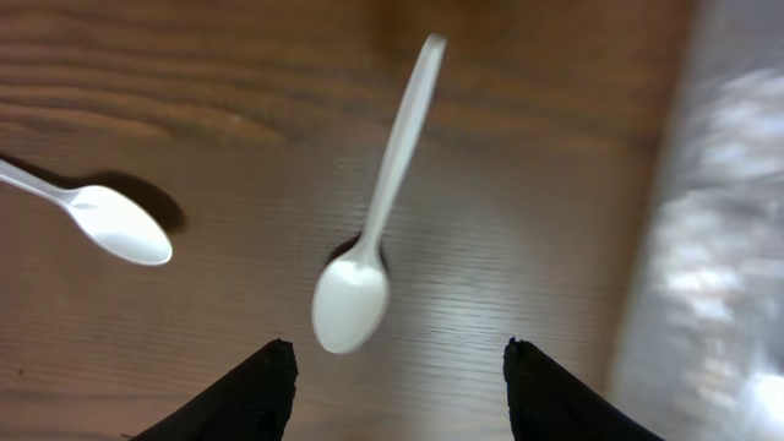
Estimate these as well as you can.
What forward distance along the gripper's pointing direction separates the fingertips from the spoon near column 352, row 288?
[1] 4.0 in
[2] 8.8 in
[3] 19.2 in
1

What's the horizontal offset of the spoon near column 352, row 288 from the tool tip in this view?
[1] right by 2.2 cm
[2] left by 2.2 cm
2

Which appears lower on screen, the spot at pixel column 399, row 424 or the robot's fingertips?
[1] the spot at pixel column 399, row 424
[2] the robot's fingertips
1

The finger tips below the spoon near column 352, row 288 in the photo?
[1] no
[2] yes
2

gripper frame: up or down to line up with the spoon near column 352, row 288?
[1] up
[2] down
2

